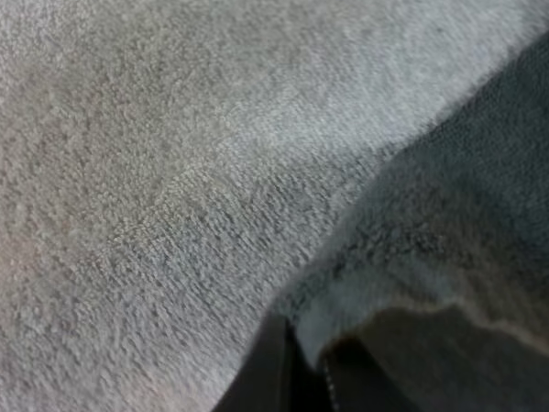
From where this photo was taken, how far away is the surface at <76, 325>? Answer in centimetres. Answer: Around 22.9 cm.
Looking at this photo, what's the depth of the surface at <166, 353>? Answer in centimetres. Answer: Around 22.9 cm.
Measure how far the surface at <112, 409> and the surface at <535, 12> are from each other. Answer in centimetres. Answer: Best guess: 22.8 cm.
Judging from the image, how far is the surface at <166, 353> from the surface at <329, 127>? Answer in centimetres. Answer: ~11.3 cm
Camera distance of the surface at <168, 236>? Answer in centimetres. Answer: Maybe 22.5 cm.
